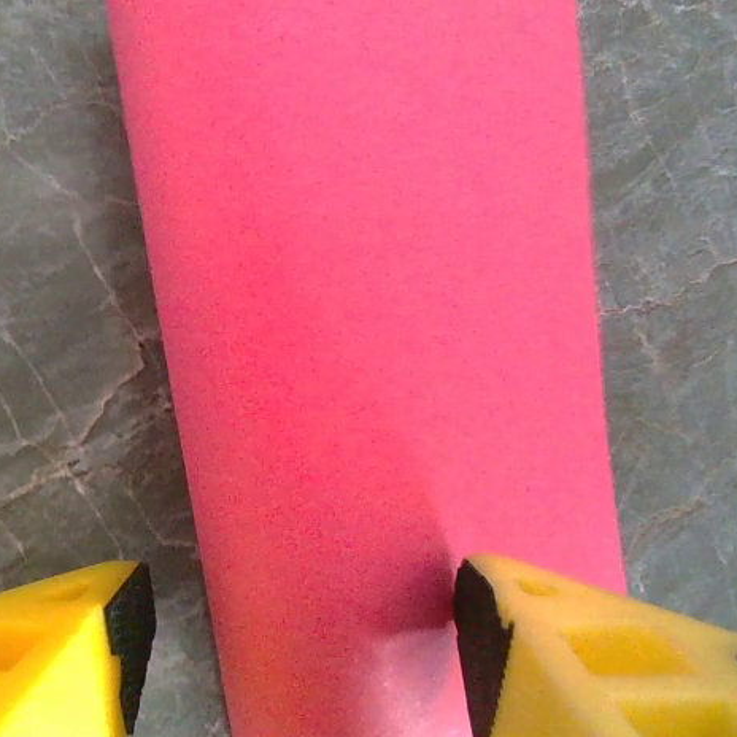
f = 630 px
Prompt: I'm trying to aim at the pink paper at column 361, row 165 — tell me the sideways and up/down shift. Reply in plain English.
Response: 0.9 centimeters to the right and 5.8 centimeters up to line up with the pink paper at column 361, row 165.

